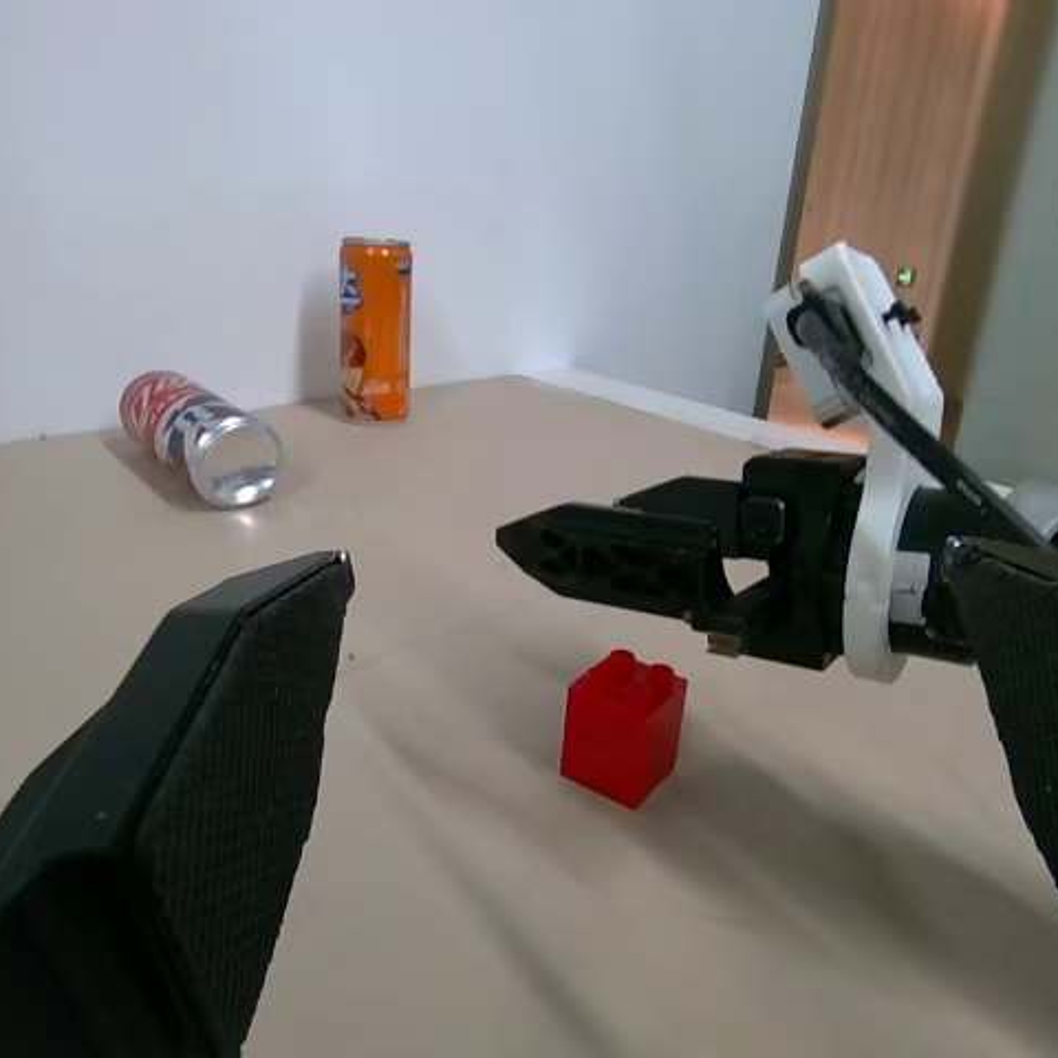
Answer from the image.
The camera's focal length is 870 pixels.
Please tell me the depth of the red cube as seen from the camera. 0.290 m
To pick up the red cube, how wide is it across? 0.041 m
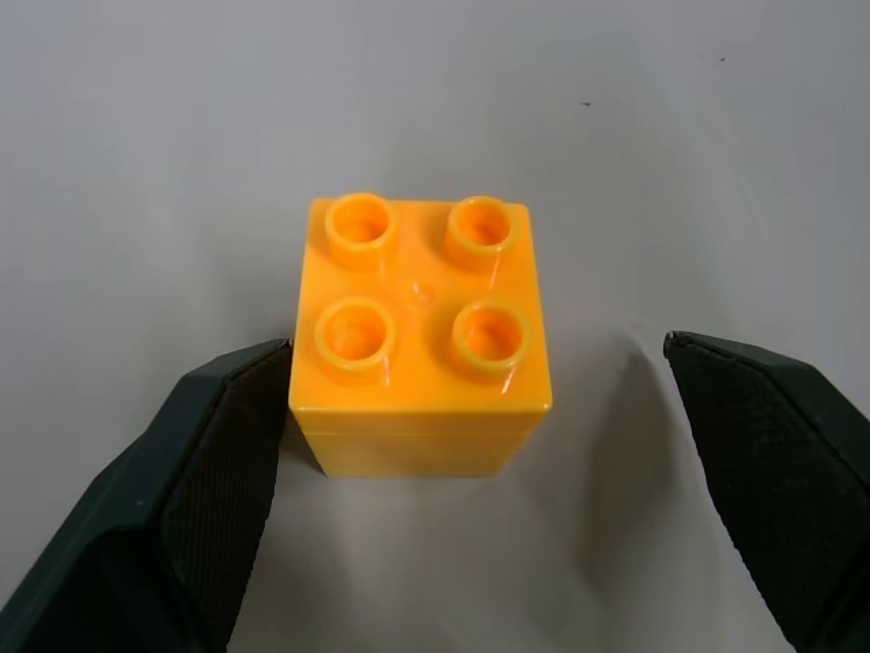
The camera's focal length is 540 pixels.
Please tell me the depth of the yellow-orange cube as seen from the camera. 0.075 m
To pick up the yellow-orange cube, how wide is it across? 0.035 m
